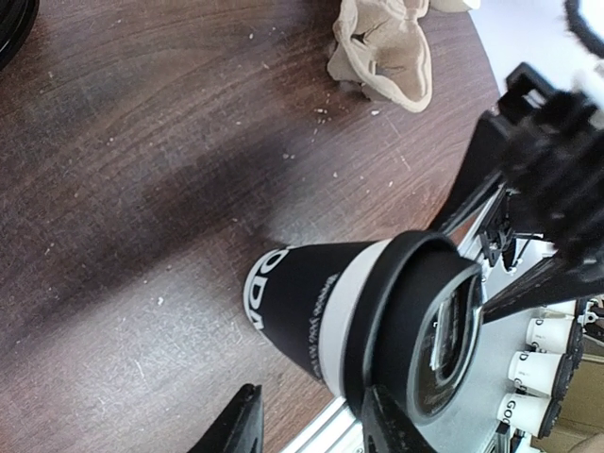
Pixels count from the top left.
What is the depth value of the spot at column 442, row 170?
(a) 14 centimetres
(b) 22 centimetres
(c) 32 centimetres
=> (c)
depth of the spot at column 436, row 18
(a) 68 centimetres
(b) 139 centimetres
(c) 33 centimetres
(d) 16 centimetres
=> (c)
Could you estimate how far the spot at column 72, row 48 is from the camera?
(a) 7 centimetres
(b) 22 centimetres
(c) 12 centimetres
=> (c)
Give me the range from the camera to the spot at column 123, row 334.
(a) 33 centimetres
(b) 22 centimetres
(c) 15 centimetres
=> (c)
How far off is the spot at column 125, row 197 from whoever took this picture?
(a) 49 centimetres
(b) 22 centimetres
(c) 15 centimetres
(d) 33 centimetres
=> (c)
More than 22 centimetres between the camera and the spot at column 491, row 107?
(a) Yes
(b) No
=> (a)
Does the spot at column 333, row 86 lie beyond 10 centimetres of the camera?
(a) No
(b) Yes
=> (b)
